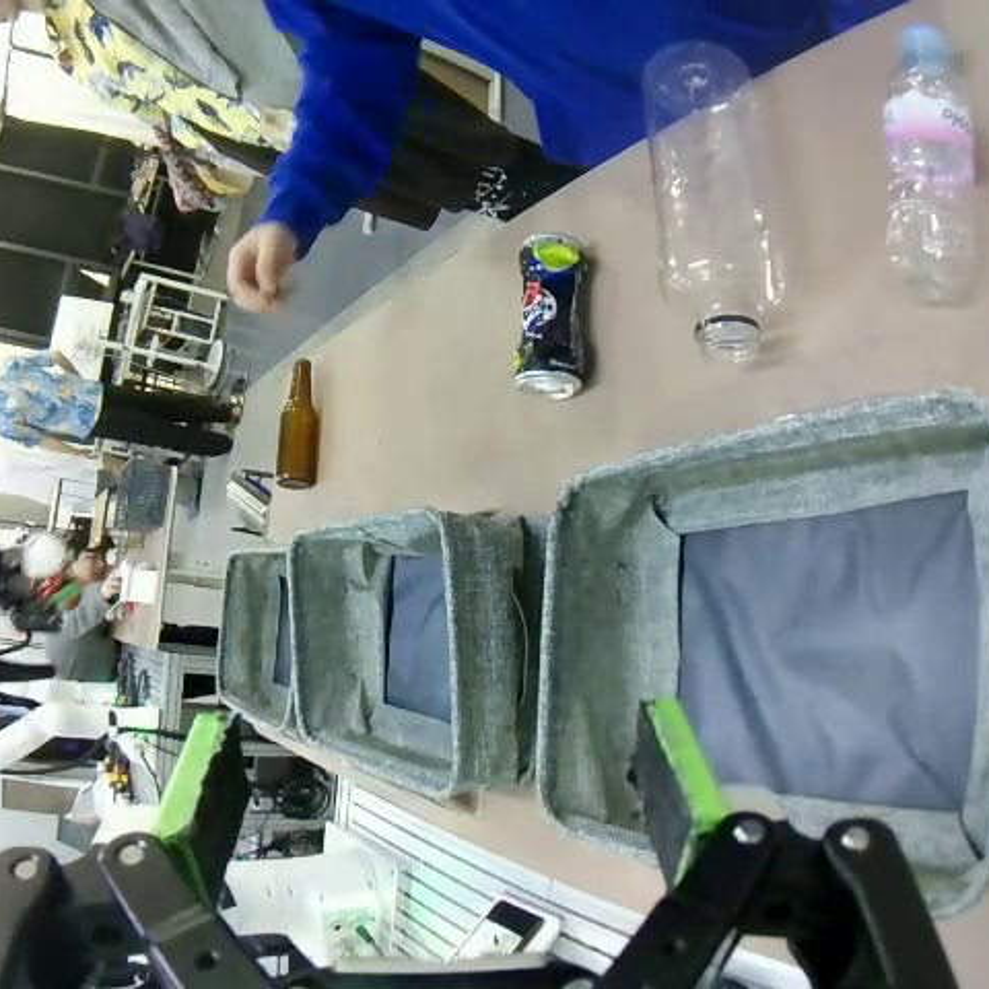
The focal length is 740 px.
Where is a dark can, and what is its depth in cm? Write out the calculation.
Position in the image: (551, 351)
Opposite edges: (523, 316), (580, 317)
Size in the image = sqrt((580 - 523)^2 + (317 - 316)^2) = 57 px
Real size ≈ 4.6 cm
Distance from the camera = focal length * real size / size in the image = 740 * 4.6 / 57 = 59.7 cm
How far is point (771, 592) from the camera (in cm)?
40.4
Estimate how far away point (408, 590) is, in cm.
76.1
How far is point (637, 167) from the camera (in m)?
0.557
